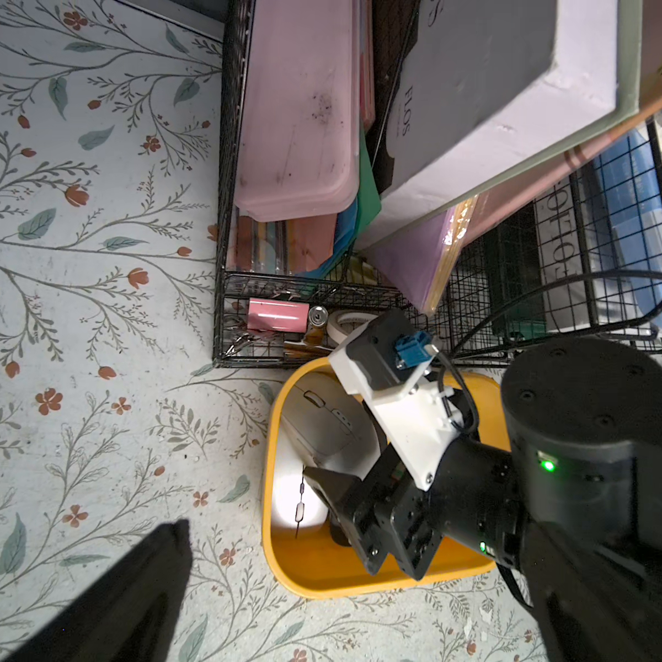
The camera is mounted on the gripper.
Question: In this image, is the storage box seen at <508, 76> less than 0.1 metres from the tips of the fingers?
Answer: no

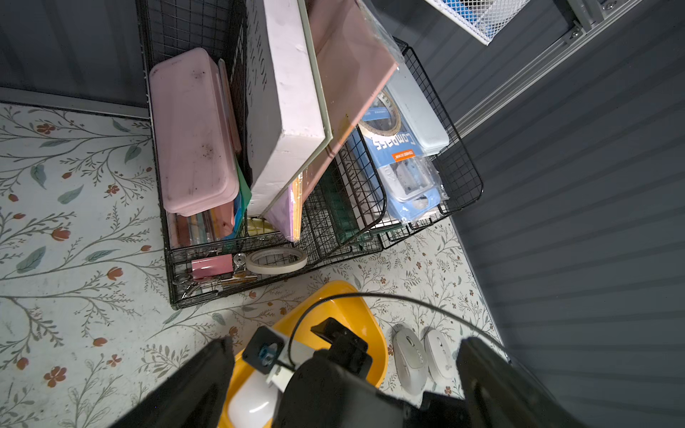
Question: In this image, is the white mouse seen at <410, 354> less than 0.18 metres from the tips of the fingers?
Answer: no

